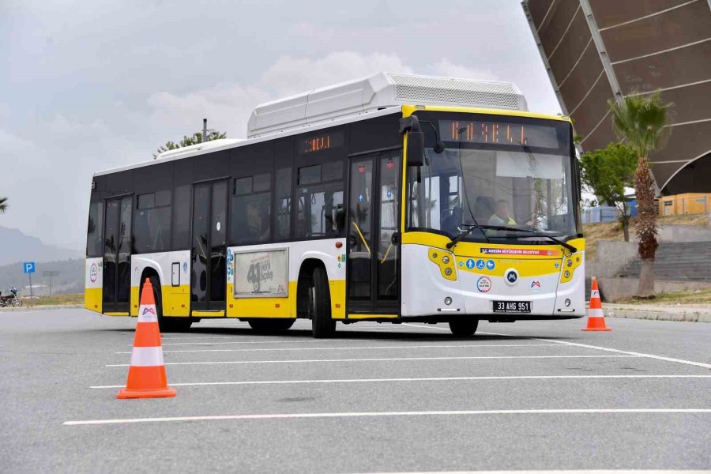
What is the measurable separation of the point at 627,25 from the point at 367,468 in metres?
70.3

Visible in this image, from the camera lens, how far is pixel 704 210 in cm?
5909

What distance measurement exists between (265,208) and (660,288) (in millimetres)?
22589

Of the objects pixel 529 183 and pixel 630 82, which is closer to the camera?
pixel 529 183

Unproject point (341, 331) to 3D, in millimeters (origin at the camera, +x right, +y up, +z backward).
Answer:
(-247, -1684, -20688)

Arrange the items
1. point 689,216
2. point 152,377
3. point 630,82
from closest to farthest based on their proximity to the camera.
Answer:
point 152,377
point 689,216
point 630,82

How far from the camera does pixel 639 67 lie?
7300 cm

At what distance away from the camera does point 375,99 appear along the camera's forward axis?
17.2 m

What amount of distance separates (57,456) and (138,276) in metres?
16.6

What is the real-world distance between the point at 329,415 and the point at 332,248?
9422 millimetres

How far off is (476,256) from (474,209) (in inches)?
25.4

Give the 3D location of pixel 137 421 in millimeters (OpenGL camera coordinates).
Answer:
(-1481, -1255, -7891)

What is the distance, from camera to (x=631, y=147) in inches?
1554

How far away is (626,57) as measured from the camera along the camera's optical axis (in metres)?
73.6

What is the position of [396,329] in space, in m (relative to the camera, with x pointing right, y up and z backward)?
(0.77, -1.76, -22.03)

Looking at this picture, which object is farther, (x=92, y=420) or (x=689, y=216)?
(x=689, y=216)

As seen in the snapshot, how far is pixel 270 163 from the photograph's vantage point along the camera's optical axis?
63.2 feet

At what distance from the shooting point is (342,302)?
17.1 m

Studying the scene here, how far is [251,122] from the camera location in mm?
20312

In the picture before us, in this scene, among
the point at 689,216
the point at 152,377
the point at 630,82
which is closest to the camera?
the point at 152,377

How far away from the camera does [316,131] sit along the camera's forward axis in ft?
59.7

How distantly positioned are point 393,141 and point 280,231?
10.5ft

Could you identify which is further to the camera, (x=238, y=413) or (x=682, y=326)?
(x=682, y=326)
